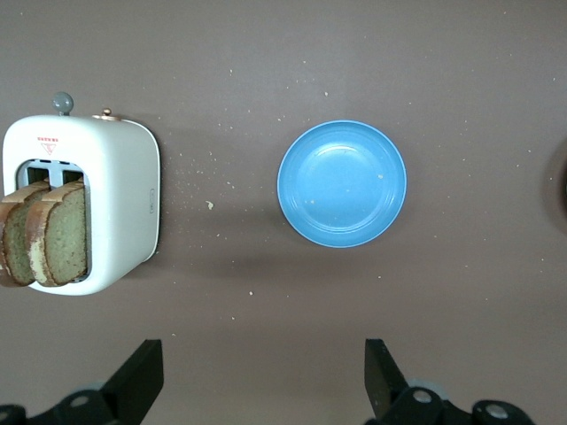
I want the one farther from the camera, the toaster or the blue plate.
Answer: blue plate
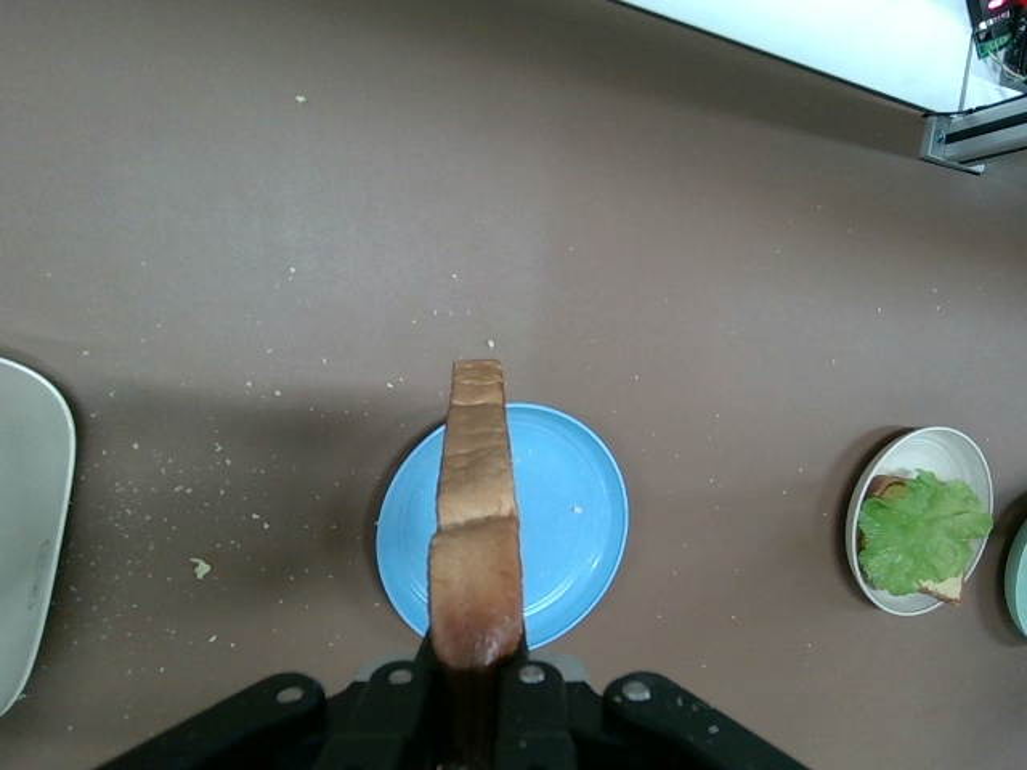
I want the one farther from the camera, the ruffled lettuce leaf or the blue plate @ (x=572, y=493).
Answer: ruffled lettuce leaf
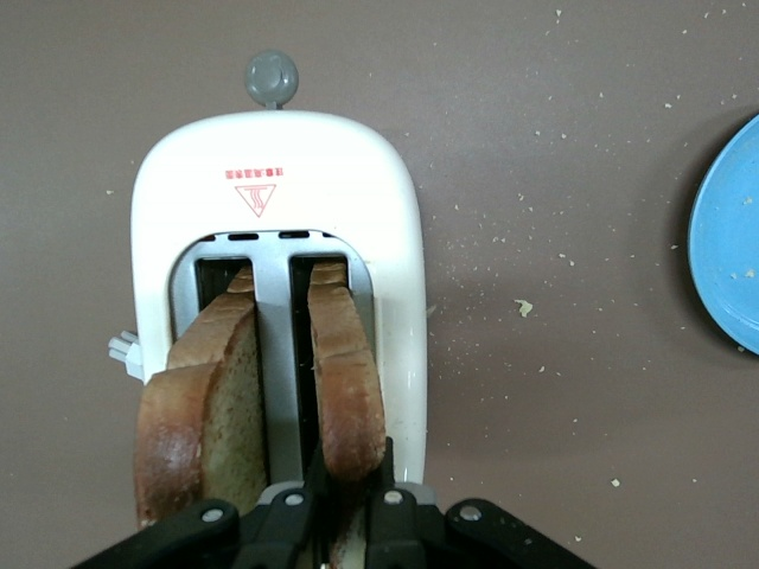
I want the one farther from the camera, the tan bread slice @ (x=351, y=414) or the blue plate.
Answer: blue plate
